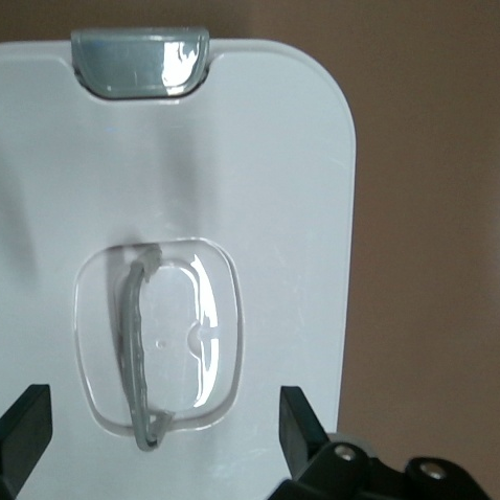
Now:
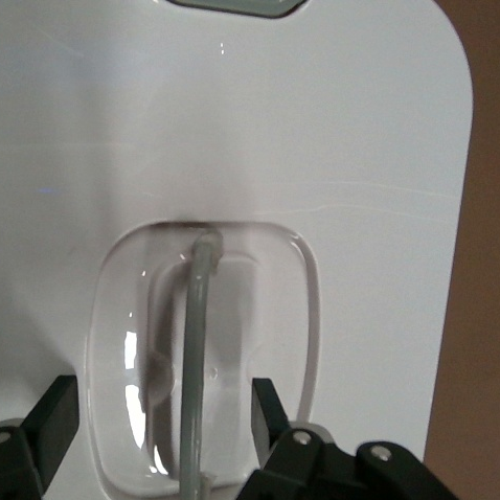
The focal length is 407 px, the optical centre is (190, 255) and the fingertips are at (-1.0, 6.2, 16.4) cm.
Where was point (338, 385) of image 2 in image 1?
[262, 350]
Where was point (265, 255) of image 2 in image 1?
[196, 261]
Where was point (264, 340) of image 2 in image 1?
[201, 320]
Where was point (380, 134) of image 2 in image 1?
[276, 167]
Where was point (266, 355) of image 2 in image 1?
[203, 330]
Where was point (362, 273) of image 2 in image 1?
[272, 268]
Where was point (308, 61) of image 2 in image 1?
[211, 123]
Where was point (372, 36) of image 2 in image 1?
[262, 97]
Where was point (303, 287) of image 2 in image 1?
[229, 280]
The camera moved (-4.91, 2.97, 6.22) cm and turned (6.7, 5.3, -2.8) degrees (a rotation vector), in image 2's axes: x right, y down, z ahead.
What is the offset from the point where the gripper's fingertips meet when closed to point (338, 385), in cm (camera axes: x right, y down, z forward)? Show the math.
Same point in image 1: (262, 350)
Lens distortion: small
With the camera's turn undone = (262, 350) rotated by (-6.7, -5.3, 2.8) degrees = (220, 403)
Parallax in x = 220 − 338 = -118 px
Pixels from centre = 220 − 190 = 30 px
Depth = (focal length × move right − pixels from centre × move ahead) ÷ parallax = (407 × (-4.91) − 30 × 6.22) ÷ (-118) = (-1998.37 − 186.6) ÷ (-118) = -2184.97 ÷ (-118) = 18.5 cm
Right of the camera = (x − centre x) × depth ÷ focal length = (338 − 190) × 18.5 ÷ 407 = 6.7 cm
Down from the camera = (y − centre y) × depth ÷ focal length = (385 − 255) × 18.5 ÷ 407 = 5.9 cm
Offset = (right, down, depth) − fingertips = (6.7, 5.9, 18.5) − (-1.0, 6.2, 16.4) = (7.7, -0.3, 2.1) cm
Between the fingers? no
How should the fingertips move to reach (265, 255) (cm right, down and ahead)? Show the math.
Same point in image 1: (196, 261)
Lens distortion: small
With the camera's turn undone = (196, 261) rotated by (-6.7, -5.3, 2.8) degrees = (157, 308)
Parallax in x = 157 − 265 = -108 px
Pixels from centre = 157 − 190 = -33 px
Depth = (focal length × move right − pixels from centre × move ahead) ÷ parallax = (407 × (-4.91) − (-33) × 6.22) ÷ (-108) = (-1998.37 − (-205.26)) ÷ (-108) = -1793.11 ÷ (-108) = 16.6 cm
Right of the camera = (x − centre x) × depth ÷ focal length = (265 − 190) × 16.6 ÷ 407 = 3.1 cm
Down from the camera = (y − centre y) × depth ÷ focal length = (255 − 255) × 16.6 ÷ 407 = 0.0 cm
Offset = (right, down, depth) − fingertips = (3.1, 0.0, 16.6) − (-1.0, 6.2, 16.4) = (4.1, -6.2, 0.2) cm
Between the fingers? no
